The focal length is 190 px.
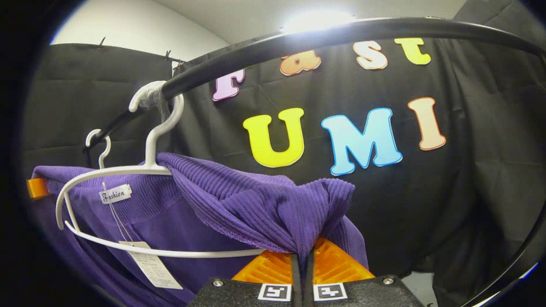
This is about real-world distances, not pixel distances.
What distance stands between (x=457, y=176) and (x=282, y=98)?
0.92 m

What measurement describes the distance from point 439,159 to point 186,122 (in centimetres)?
119.5

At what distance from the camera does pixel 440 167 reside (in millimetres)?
584

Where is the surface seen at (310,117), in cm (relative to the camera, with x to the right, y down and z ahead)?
(15.3, -16.9, 76.4)

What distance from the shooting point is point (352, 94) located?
0.70 m

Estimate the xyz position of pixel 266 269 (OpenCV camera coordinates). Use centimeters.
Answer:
(-0.7, 7.5, 9.0)

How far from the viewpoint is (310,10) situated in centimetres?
167.3

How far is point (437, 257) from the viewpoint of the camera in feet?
1.99

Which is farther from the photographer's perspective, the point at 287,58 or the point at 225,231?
the point at 287,58

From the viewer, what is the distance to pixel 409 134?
0.63 metres

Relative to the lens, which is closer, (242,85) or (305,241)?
(305,241)

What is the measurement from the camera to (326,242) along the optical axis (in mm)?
115

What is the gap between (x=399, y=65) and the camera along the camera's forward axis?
628 mm

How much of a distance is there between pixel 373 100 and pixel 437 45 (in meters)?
0.58

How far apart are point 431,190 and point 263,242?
861 mm

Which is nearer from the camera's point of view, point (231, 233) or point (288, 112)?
point (231, 233)

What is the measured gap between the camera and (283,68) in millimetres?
785
